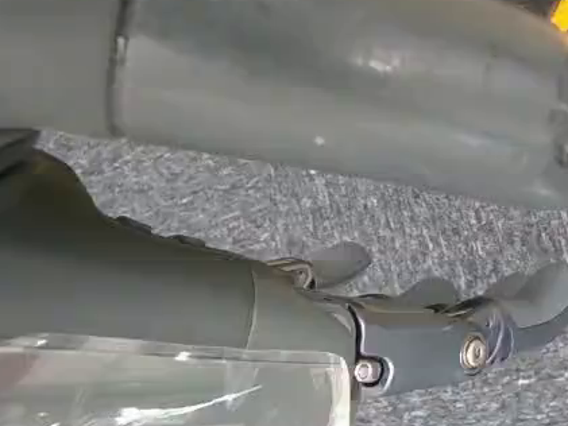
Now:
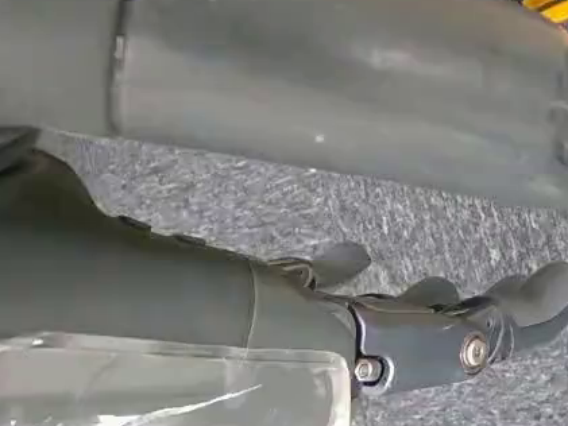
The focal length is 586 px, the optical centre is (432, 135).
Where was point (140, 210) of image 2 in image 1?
hidden
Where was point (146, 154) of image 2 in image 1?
hidden
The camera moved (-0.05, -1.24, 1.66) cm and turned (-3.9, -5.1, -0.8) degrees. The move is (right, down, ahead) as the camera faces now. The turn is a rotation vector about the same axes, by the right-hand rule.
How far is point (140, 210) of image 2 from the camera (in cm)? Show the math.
Match in image 1: hidden, so can't triangulate
Estimated depth ≈ 110.7 cm
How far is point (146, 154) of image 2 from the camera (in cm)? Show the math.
Match in image 1: hidden, so can't triangulate
Estimated depth ≈ 109.8 cm
